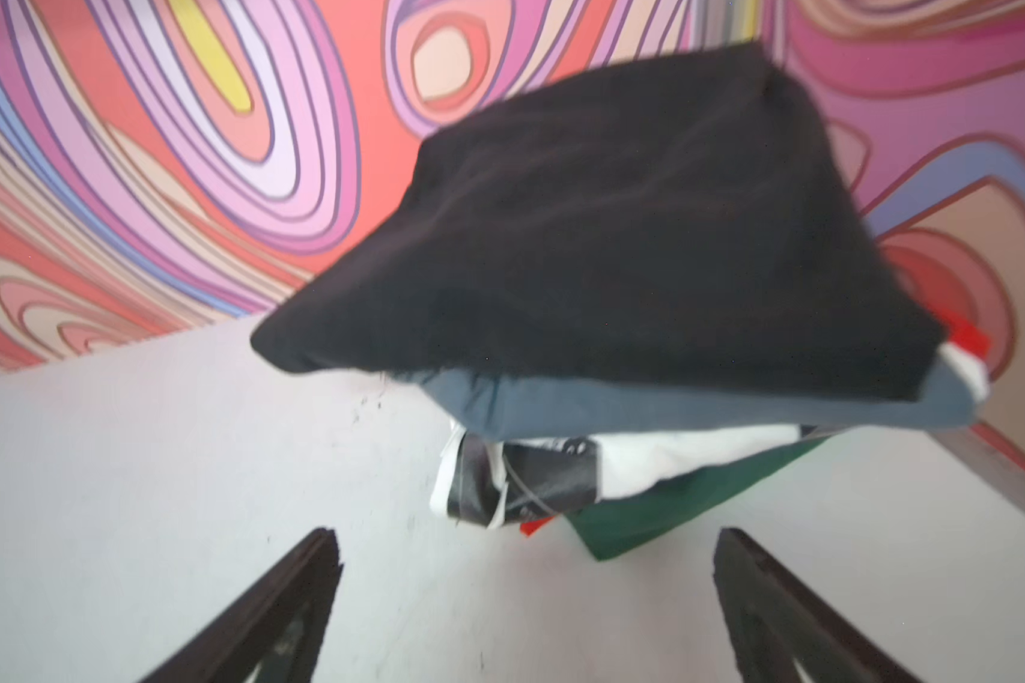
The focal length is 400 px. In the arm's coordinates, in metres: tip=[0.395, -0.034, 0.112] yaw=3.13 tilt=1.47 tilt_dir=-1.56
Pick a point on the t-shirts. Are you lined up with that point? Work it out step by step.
T-shirts: at (622, 242)
Spot straight below the gripper: below the picture
Error right in the picture ≈ 0.043 m
Error up in the picture ≈ 0.082 m
Picture right, in the arm's axes = (cos(yaw), sin(yaw)) = (cos(3.13), sin(3.13)) = (-1.000, 0.012)
Picture up, in the arm's axes = (-sin(yaw), cos(yaw)) = (-0.012, -1.000)
Move = error right × picture right + error up × picture up = 0.043 × (-1.000, 0.012) + 0.082 × (-0.012, -1.000) = (-0.044, -0.081) m
Goal = tip + move = (0.395, -0.034) + (-0.044, -0.081) = (0.351, -0.115) m
Length of the move = √((-0.044)² + (-0.081)²) = 0.092 m
Lined up (within 0.02 m)? 0.092 ≥ 0.02, so no
